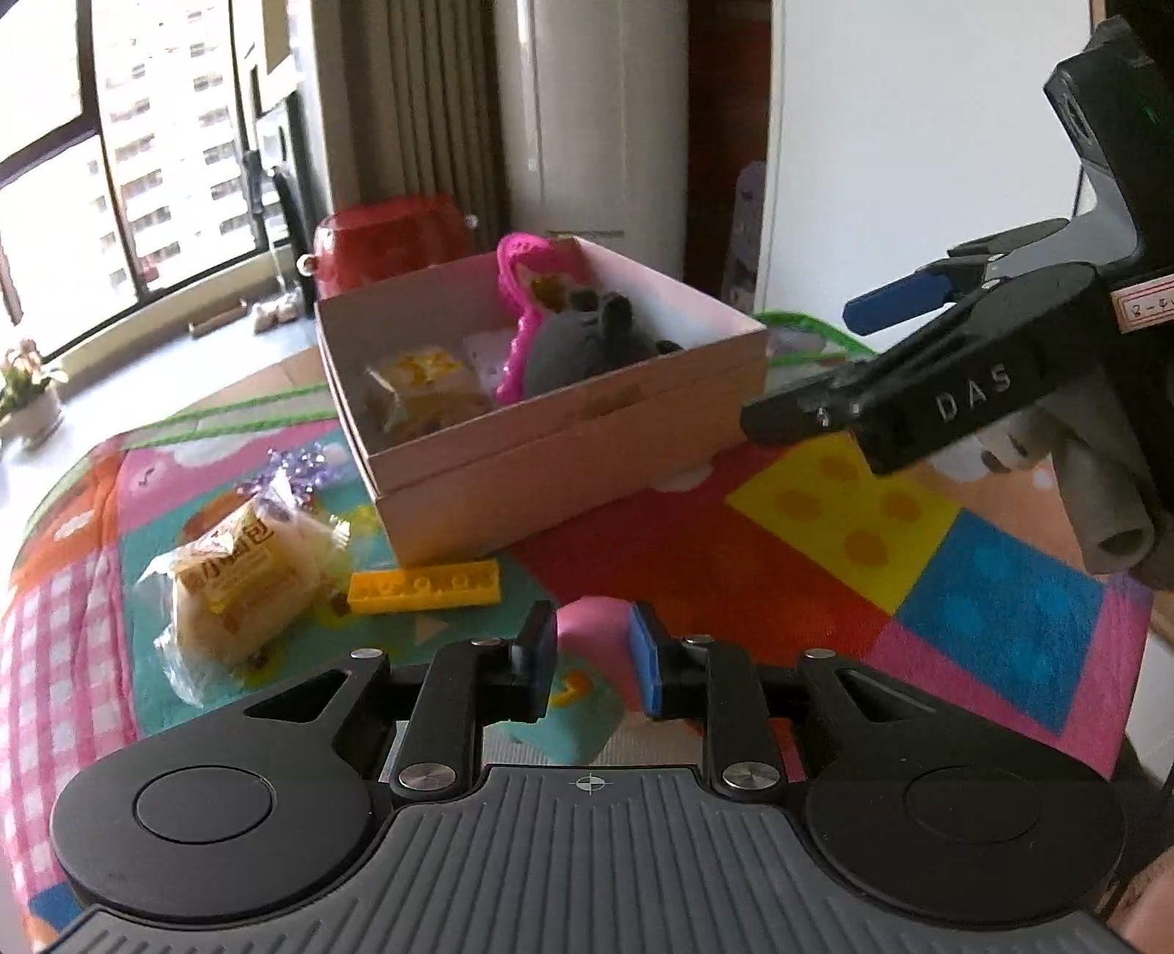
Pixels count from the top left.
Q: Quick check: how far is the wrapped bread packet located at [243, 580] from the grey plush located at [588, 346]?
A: About 17.4cm.
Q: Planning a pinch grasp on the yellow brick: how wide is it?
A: About 1.8cm.
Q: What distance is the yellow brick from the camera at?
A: About 20.8cm.
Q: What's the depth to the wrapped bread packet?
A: About 17.8cm.
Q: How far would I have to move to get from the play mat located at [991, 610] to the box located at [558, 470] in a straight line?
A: About 20.5cm.
